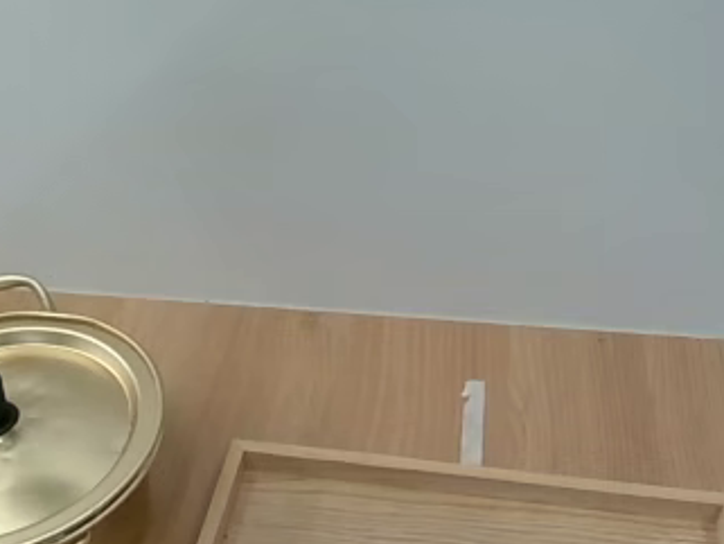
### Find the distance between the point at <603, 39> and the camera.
477 mm

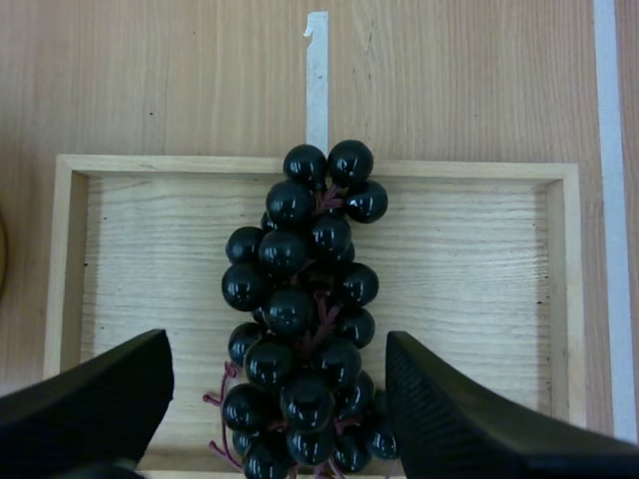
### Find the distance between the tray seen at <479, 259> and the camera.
204 mm

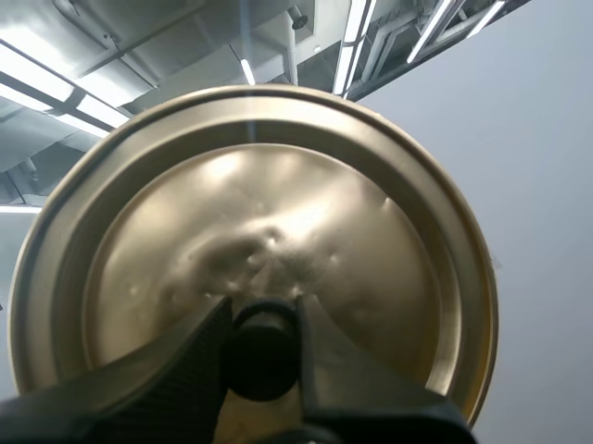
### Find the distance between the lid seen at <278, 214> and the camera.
145 mm

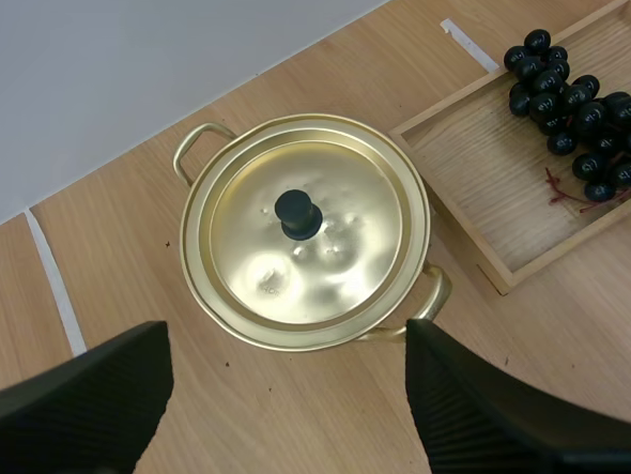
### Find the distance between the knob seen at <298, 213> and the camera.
256 mm

